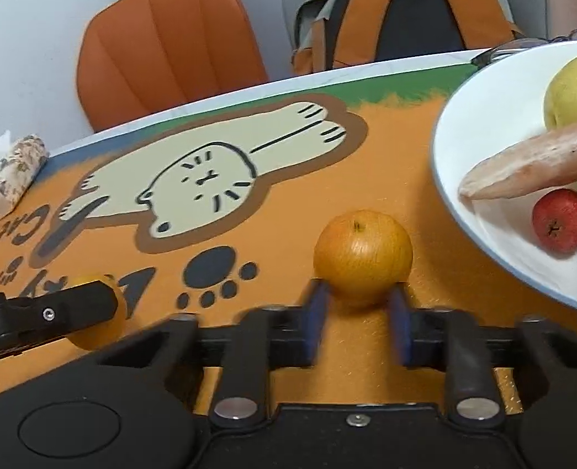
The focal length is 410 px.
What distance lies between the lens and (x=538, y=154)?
0.412 feet

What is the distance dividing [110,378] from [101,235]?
0.288 m

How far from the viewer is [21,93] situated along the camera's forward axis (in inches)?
29.77

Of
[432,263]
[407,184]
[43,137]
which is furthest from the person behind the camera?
[43,137]

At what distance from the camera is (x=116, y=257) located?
294mm

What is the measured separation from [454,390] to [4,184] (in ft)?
1.965

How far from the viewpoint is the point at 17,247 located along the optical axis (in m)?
0.395

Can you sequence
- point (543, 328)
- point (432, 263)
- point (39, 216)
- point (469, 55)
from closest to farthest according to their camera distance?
1. point (543, 328)
2. point (432, 263)
3. point (469, 55)
4. point (39, 216)

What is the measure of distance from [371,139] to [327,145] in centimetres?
3.2

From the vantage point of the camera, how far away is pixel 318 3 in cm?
62.0

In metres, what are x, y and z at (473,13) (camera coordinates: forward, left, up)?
(0.443, -0.236, 0.289)

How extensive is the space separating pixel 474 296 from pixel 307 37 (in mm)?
573

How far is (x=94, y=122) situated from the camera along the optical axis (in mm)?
939

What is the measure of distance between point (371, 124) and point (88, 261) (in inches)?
9.70

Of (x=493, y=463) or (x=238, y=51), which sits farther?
(x=238, y=51)

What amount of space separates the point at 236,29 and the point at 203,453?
93.1cm

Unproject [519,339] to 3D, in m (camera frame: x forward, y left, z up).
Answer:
(0.080, -0.050, -0.025)

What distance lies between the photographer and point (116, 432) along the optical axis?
0.053 m

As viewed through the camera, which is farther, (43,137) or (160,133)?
(43,137)

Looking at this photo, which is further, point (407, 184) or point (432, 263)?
point (407, 184)

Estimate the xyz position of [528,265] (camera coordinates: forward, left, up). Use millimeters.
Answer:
(125, -82, -13)

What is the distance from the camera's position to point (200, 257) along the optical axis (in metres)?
0.253

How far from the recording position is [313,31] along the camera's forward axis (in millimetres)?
575
